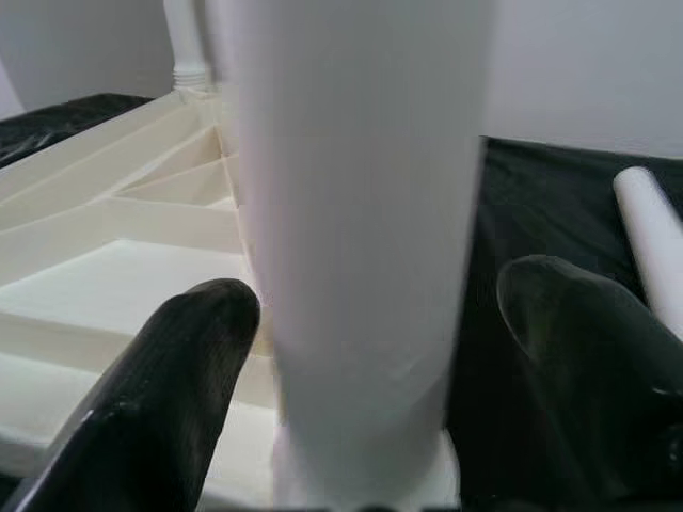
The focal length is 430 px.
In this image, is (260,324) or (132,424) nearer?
(132,424)

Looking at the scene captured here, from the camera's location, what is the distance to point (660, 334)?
0.07 metres

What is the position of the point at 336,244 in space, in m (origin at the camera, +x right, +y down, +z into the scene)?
(-0.001, -0.001, 0.072)

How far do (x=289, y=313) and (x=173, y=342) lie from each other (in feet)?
0.07

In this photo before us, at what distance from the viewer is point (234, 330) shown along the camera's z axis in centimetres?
7.9

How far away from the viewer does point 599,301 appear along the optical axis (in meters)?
0.08

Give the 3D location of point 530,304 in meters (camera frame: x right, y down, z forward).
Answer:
(0.035, 0.010, 0.078)

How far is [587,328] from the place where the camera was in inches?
3.13

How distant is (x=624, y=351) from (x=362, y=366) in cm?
4.6

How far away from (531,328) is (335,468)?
5.2 centimetres

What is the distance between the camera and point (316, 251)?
74 mm

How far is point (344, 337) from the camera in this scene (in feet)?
0.26

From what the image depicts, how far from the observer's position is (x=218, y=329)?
0.250 feet

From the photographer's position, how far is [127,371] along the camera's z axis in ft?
0.21

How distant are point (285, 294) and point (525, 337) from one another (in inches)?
1.94

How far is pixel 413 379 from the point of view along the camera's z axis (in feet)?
0.29

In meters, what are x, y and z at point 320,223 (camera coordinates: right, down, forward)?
(-0.004, -0.005, 0.070)

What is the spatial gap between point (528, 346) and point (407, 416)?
0.100ft

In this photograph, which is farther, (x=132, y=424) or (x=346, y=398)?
(x=346, y=398)

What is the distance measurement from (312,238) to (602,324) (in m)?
0.06
